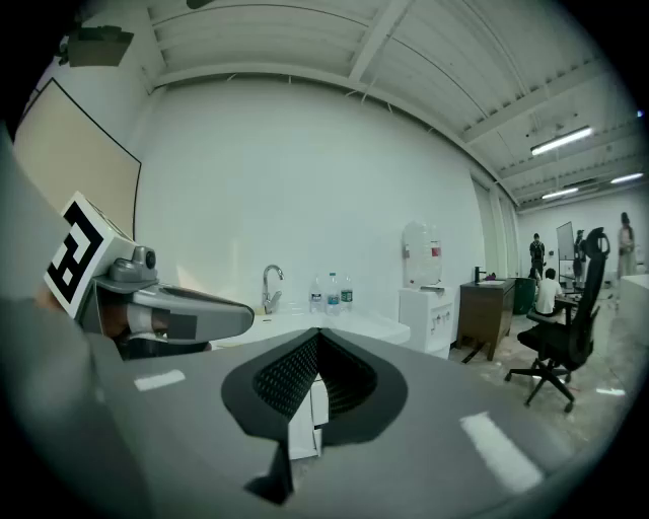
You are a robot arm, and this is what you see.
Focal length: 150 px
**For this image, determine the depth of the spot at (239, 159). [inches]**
33.8 in

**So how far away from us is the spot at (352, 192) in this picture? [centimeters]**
106.8 cm

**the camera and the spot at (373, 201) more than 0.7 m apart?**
Yes

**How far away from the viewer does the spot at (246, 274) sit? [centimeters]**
83.0 cm

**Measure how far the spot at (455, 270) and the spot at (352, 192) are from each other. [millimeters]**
1430 mm

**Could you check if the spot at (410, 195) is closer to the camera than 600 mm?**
No

